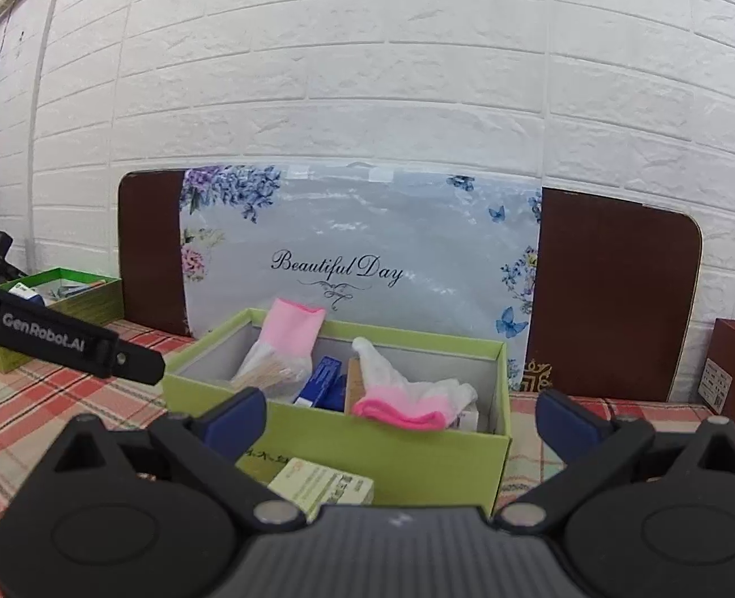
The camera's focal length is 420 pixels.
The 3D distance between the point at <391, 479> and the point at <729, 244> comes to 506 millimetres.
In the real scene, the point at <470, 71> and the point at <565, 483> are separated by 499 millimetres, point to point.
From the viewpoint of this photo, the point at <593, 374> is 467 millimetres away.
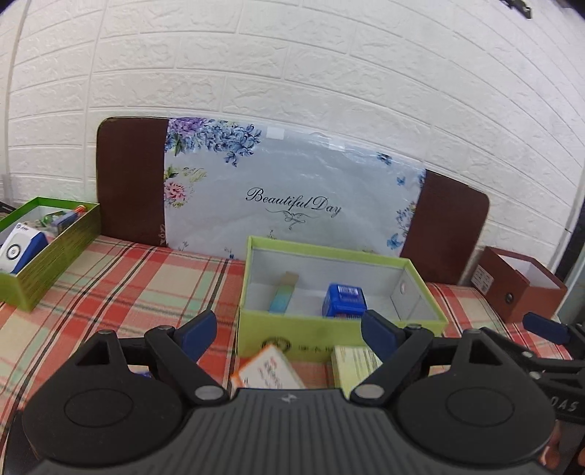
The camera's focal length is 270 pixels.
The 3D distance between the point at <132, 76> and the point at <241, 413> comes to 569 millimetres.
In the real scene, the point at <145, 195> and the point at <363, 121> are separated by 438 millimetres, point to point.
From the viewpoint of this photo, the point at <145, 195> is 473 millimetres away.
